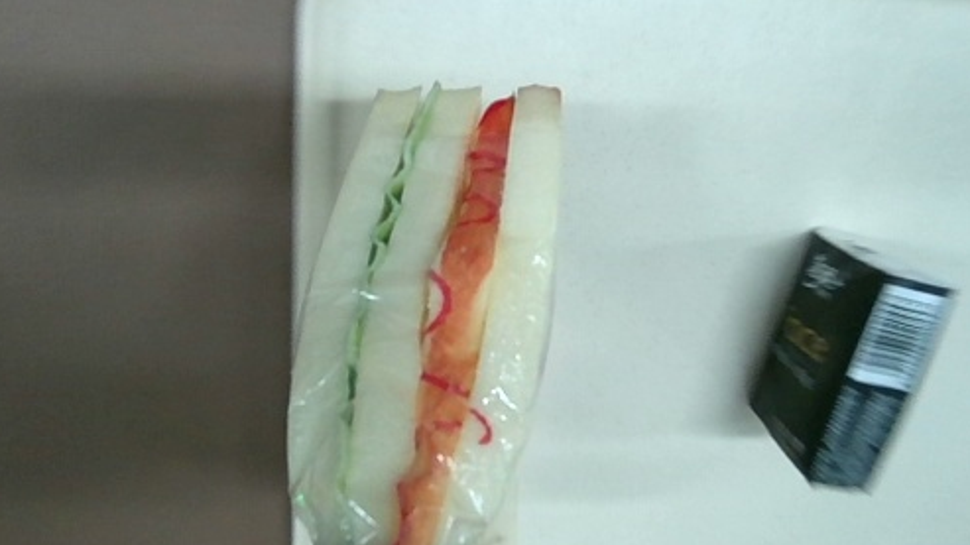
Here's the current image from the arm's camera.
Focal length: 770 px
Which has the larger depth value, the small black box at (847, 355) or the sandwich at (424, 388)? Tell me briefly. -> Farther: the small black box
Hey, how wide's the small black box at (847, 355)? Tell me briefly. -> About 5 cm, judging by the image.
